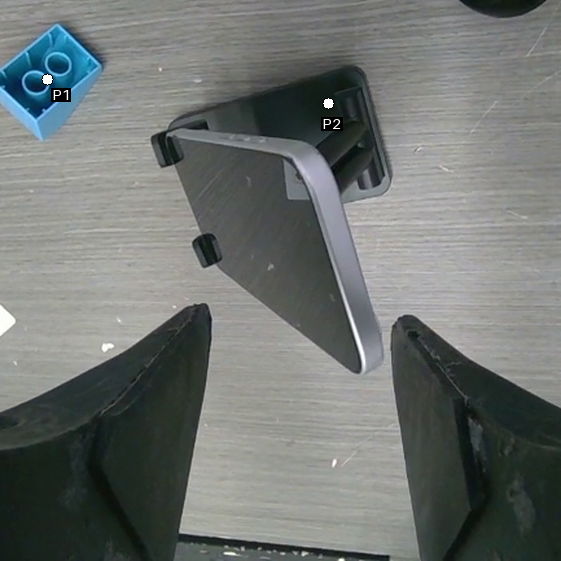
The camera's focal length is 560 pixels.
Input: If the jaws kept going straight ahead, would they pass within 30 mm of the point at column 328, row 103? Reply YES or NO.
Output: NO
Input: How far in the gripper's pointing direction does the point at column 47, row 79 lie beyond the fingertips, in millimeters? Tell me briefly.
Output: Still 177 mm.
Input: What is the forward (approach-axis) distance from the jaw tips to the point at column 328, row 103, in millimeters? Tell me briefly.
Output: 163 mm from the fingertips.
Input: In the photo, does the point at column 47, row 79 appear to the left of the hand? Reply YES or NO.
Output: YES
